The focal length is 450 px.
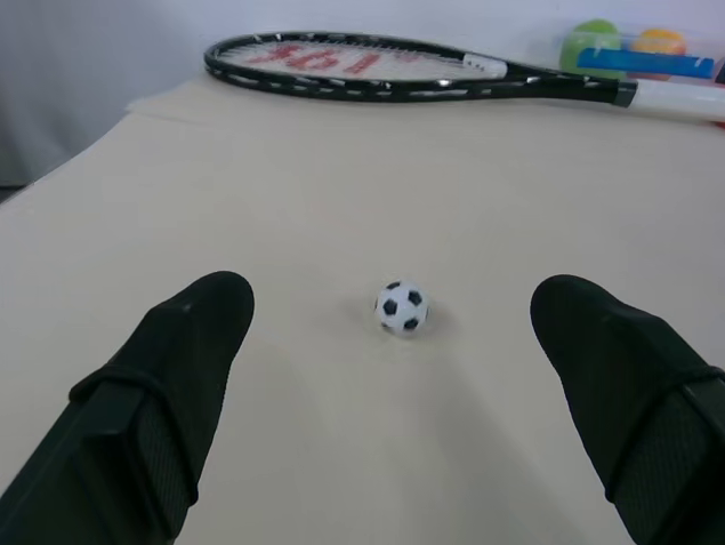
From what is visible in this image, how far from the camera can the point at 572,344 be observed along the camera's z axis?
3.50 inches

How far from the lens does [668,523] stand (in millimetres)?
62

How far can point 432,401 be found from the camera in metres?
0.158

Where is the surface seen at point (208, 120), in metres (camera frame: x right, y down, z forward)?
(-0.131, -0.130, 0.382)

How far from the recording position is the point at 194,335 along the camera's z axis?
0.250 feet

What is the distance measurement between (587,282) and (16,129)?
3.816 ft

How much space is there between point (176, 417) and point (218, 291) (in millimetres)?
30

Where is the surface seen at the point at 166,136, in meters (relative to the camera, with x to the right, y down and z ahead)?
(-0.153, -0.106, 0.349)

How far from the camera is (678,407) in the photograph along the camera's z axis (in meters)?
0.062

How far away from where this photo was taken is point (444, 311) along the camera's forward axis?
19.7 centimetres

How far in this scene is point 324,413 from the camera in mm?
150

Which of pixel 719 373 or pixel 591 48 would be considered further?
pixel 591 48

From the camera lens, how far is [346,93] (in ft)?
1.450

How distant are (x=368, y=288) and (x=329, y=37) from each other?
564mm

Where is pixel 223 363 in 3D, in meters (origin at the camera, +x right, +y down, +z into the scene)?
(-0.028, 0.018, 0.090)

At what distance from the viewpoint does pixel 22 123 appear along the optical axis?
2.994 feet

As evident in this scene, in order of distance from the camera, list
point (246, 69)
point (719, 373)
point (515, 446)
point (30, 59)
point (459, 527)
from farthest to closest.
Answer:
1. point (30, 59)
2. point (246, 69)
3. point (515, 446)
4. point (459, 527)
5. point (719, 373)

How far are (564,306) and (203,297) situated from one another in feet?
0.238

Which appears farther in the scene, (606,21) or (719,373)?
(606,21)

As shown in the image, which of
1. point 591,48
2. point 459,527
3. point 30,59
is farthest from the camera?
point 30,59

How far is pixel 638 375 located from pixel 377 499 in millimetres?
84

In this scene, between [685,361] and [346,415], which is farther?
[346,415]
